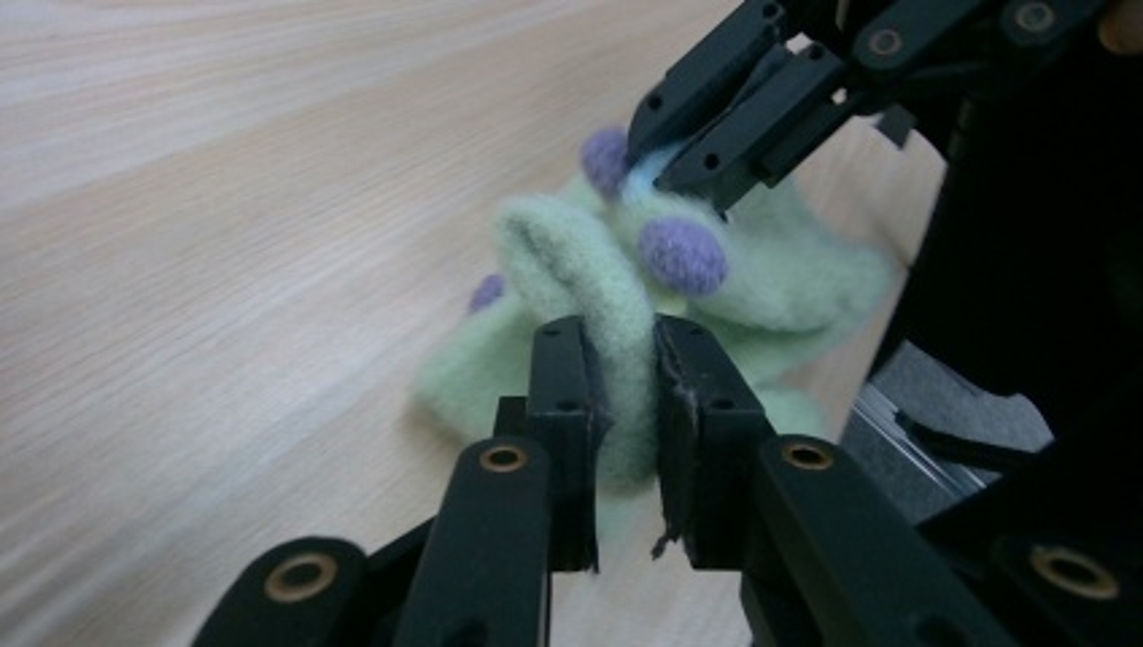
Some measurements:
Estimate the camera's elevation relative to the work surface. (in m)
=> It's 0.133 m up.
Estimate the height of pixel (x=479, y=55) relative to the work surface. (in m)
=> Its height is 0.000 m.
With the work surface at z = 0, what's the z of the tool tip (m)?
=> The drop is 0.045 m.
